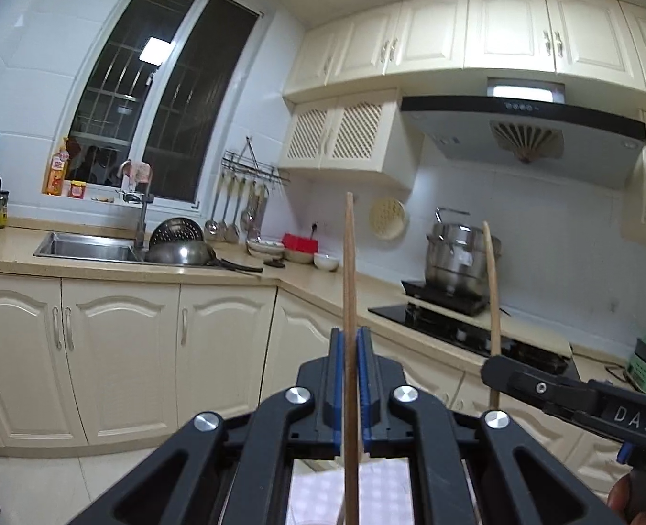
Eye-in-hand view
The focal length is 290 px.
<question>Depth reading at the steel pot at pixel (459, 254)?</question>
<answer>92.1 cm.</answer>
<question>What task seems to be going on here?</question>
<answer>The gripper seems to be holding or handling a long thin wooden stick in a kitchen.</answer>
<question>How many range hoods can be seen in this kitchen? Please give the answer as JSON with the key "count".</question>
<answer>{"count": 1}</answer>
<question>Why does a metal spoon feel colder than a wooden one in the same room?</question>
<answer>Metal conducts heat away from your hand faster than wood does.</answer>
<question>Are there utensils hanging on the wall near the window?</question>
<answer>Yes, several utensils hang from a rack beside the window.</answer>
